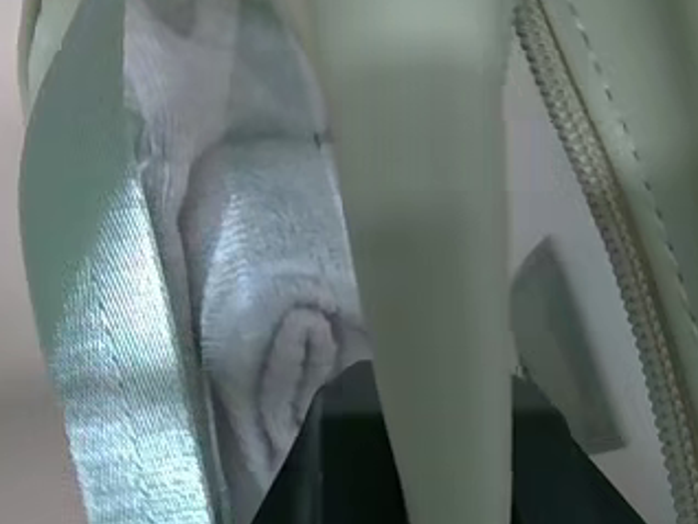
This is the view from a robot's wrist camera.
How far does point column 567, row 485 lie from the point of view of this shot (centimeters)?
6.6 cm
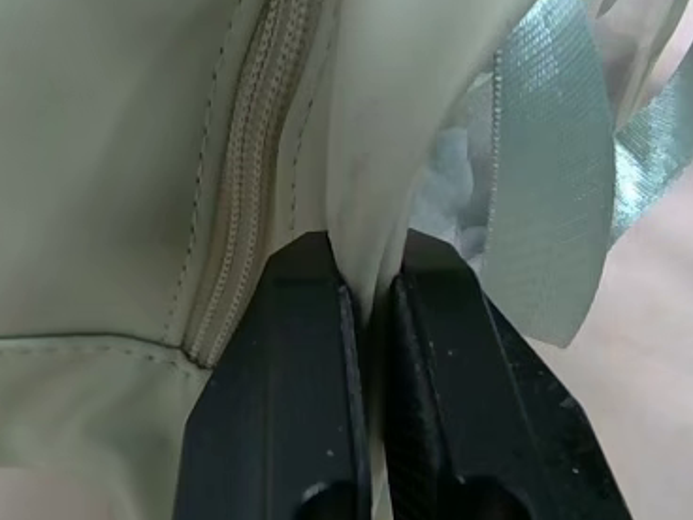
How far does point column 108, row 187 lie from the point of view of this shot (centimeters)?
10.5 cm
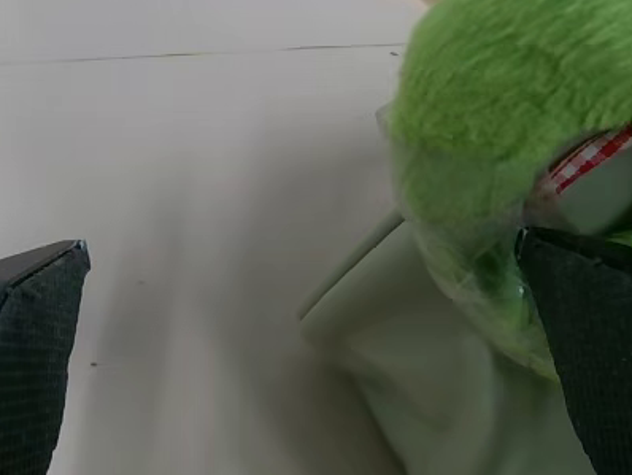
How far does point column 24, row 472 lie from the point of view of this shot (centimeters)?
7.1 cm
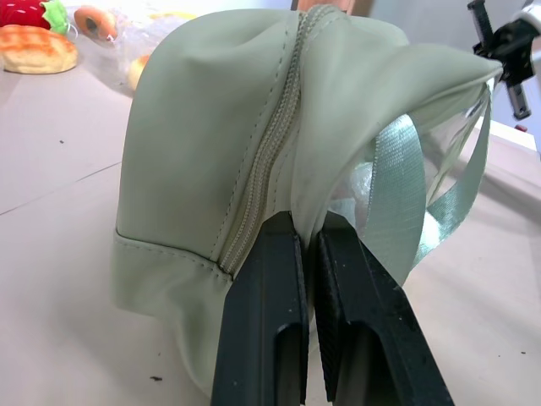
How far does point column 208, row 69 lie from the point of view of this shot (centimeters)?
9.8 cm
